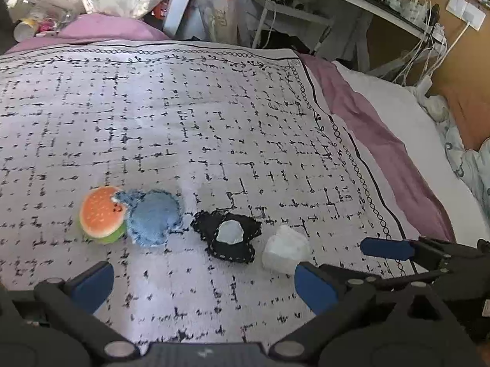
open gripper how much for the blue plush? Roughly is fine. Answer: 6 centimetres.
